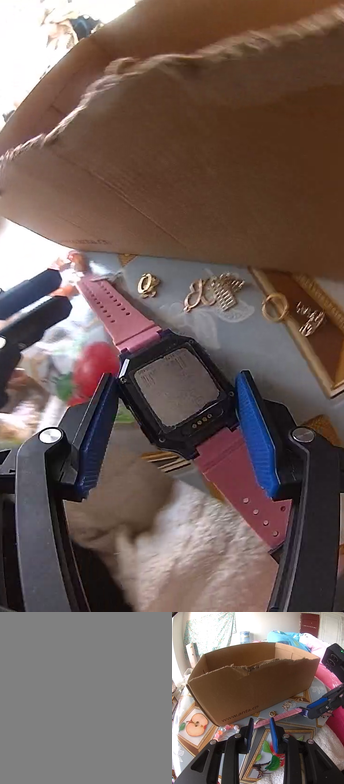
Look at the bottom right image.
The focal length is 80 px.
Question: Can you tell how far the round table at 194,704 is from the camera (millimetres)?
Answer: About 188 mm.

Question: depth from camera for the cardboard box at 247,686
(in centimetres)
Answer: About 11.4 cm.

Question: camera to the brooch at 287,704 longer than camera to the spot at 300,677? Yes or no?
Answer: Yes.

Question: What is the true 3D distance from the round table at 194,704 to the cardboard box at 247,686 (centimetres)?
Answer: About 19.2 cm.

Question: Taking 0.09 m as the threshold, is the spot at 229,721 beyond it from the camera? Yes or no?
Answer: Yes.

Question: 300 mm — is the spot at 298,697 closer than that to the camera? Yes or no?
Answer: Yes.

